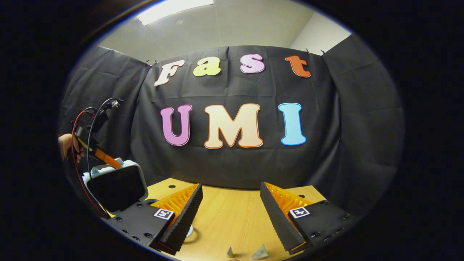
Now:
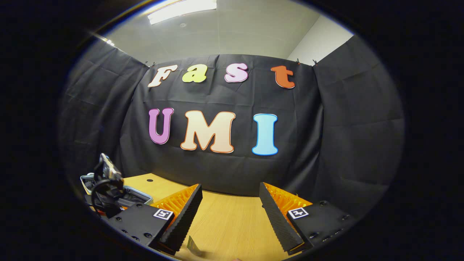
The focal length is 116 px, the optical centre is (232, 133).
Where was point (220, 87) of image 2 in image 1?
[238, 79]
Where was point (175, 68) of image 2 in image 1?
[182, 63]
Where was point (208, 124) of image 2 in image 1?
[232, 118]
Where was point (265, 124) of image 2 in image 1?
[291, 113]
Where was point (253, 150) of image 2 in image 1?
[283, 141]
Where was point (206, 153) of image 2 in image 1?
[234, 149]
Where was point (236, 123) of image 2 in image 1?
[262, 114]
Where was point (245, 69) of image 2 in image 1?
[260, 59]
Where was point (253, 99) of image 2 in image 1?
[275, 89]
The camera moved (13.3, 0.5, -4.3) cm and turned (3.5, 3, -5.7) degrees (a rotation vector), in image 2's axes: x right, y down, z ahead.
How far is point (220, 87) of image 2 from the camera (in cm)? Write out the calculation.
Same point in image 1: (238, 79)
Lens distortion: too large to triangulate
Depth: about 81.1 cm
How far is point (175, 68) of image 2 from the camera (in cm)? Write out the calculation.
Same point in image 1: (182, 63)
Lens distortion: too large to triangulate
Depth: about 87.7 cm
